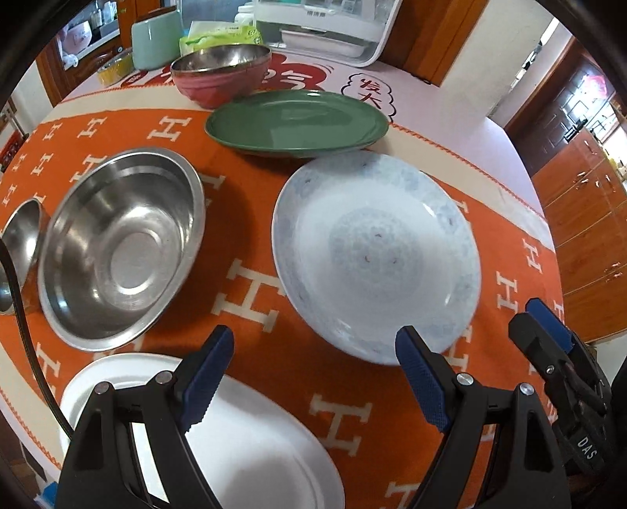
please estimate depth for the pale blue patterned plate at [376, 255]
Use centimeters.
roughly 18.7 cm
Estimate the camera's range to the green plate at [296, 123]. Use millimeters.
roughly 230 mm
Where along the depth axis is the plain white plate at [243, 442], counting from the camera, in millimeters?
roughly 122 mm
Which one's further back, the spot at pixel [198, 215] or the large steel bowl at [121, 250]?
the large steel bowl at [121, 250]
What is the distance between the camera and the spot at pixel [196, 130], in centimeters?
roughly 21.5 cm
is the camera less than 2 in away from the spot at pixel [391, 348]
no
